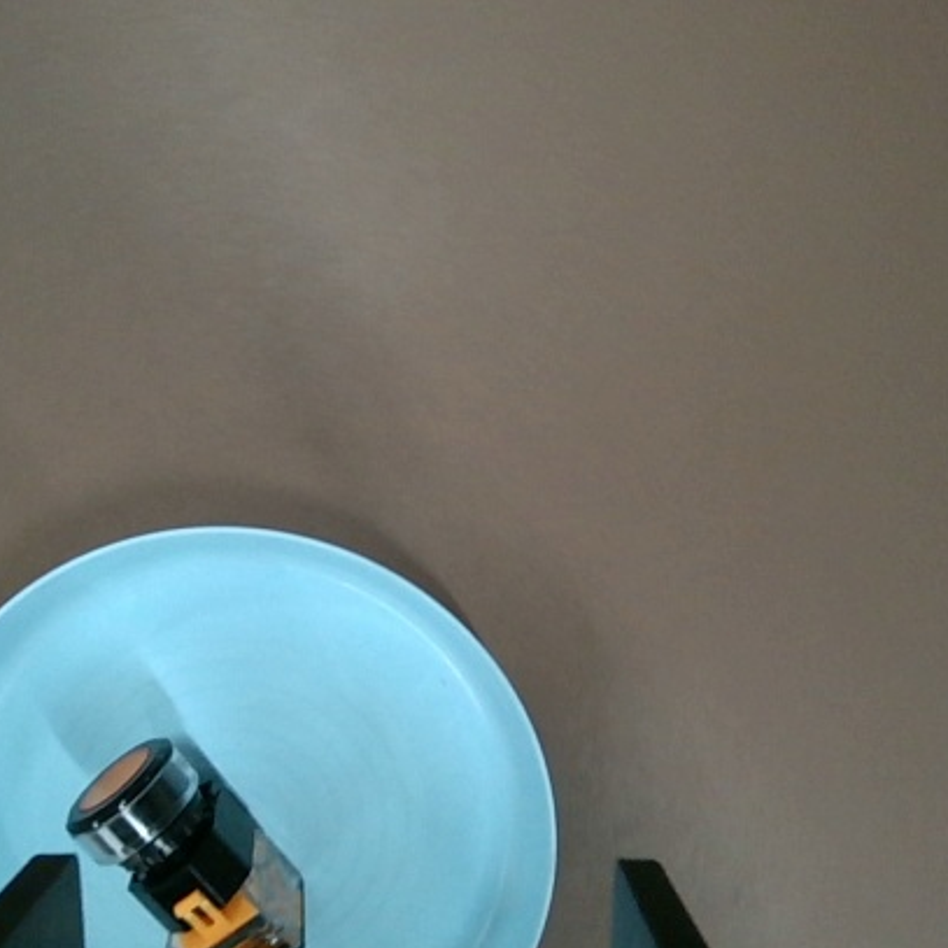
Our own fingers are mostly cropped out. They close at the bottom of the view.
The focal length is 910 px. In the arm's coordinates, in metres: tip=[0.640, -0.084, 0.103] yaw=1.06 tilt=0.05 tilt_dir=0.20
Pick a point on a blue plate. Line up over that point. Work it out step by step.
Blue plate: pixel (352, 709)
Spot straight below the gripper: (356, 733)
Offset right in the image ≈ -0.001 m
Offset up in the image ≈ 0.008 m
Image right, in the arm's axes = (cos(yaw), sin(yaw)) = (cos(1.06), sin(1.06)) = (0.489, 0.872)
Image up, in the arm's axes = (-sin(yaw), cos(yaw)) = (-0.872, 0.489)
Move = offset right * image right + offset up * image up = -0.001 * (0.489, 0.872) + 0.008 * (-0.872, 0.489) = (-0.007, 0.003) m
Goal = tip + move = (0.640, -0.084) + (-0.007, 0.003) = (0.633, -0.081) m
Distance to move = sqrt((-0.007)^2 + 0.003^2) = 0.008 m
Already lined up (within 0.02 m)? 0.008 < 0.02, so yes
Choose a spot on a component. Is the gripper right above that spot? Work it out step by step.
Component: pixel (154, 814)
Spot straight below the gripper: (356, 733)
Offset right in the image ≈ -0.053 m
Offset up in the image ≈ -0.010 m
Image right, in the arm's axes = (cos(yaw), sin(yaw)) = (cos(1.06), sin(1.06)) = (0.489, 0.872)
Image up, in the arm's axes = (-sin(yaw), cos(yaw)) = (-0.872, 0.489)
Move = offset right * image right + offset up * image up = -0.053 * (0.489, 0.872) + (-0.010) * (-0.872, 0.489) = (-0.017, -0.051) m
Goal = tip + move = (0.640, -0.084) + (-0.017, -0.051) = (0.623, -0.135) m
Distance to move = sqrt((-0.017)^2 + (-0.051)^2) = 0.054 m
Lined up (within 0.02 m)? 0.054 >= 0.02, so no
